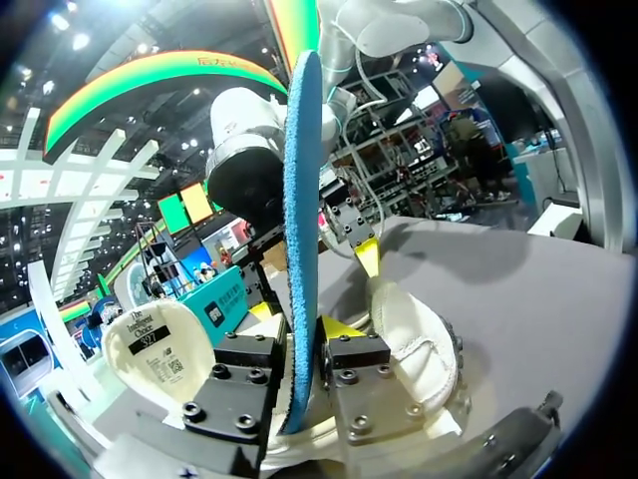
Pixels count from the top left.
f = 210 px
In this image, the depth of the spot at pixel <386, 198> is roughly 2.26 metres.
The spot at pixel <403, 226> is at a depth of 0.65 metres.
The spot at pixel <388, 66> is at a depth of 4.55 metres.
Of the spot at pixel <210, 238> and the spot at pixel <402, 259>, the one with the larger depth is the spot at pixel <210, 238>.
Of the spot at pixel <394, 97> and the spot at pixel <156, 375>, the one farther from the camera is the spot at pixel <394, 97>.
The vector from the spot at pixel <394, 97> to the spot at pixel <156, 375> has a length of 2.86 metres.
